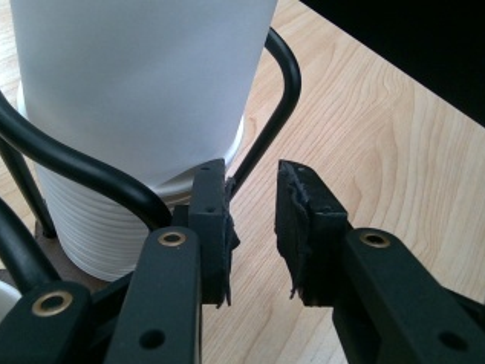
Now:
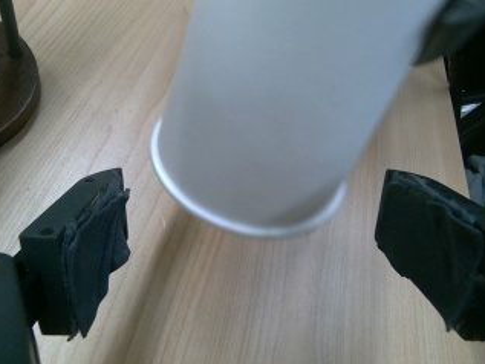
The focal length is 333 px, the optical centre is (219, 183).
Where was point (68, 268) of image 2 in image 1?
on the gripper
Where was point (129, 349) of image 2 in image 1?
out of view
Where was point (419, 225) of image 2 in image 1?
on the gripper
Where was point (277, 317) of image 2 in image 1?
out of view
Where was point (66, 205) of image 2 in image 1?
on the gripper
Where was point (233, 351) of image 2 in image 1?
out of view
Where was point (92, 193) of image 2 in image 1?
on the gripper
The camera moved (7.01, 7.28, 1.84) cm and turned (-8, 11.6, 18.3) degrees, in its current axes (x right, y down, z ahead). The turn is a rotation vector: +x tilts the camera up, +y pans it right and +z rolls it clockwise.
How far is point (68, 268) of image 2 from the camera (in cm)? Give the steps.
Match in image 1: it moves with the camera, so can't triangulate
Depth ≈ 6.8 cm
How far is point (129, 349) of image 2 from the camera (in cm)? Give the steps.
Match in image 1: out of view, so can't triangulate
Depth ≈ 14.0 cm
